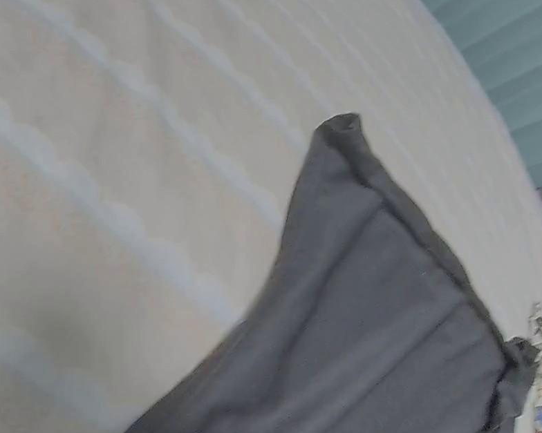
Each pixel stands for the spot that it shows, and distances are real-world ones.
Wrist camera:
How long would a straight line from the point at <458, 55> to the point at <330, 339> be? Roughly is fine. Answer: 118 cm
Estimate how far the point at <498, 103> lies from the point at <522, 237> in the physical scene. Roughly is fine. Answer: 95 cm
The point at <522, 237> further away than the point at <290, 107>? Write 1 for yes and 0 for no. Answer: 1
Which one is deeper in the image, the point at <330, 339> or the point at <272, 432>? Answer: the point at <330, 339>
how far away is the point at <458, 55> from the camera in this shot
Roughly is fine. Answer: 108 cm
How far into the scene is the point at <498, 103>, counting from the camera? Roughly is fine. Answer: 147 cm
